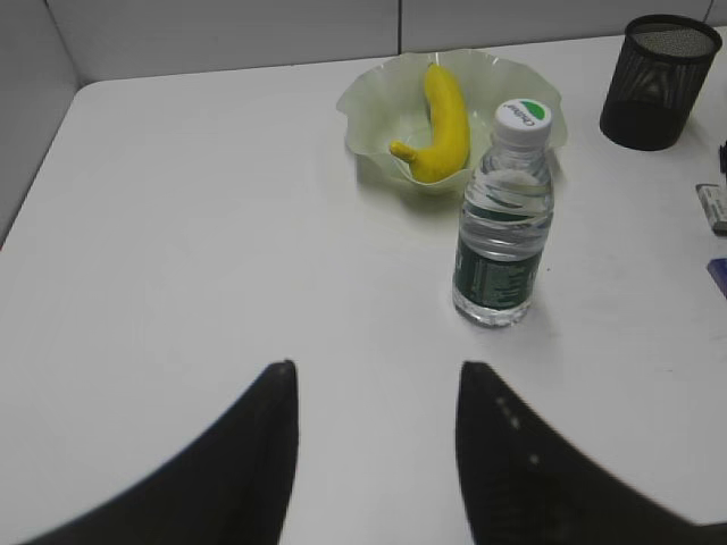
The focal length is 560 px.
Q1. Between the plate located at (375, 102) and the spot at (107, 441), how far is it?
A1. 38.6 centimeters

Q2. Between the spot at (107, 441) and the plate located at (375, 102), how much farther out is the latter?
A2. 20.1 centimeters

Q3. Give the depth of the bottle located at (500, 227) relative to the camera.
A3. 34.1 centimeters

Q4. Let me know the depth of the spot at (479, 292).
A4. 38.3 centimeters

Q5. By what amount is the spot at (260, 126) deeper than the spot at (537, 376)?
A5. 21.7 centimeters

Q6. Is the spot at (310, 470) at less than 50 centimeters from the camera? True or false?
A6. true

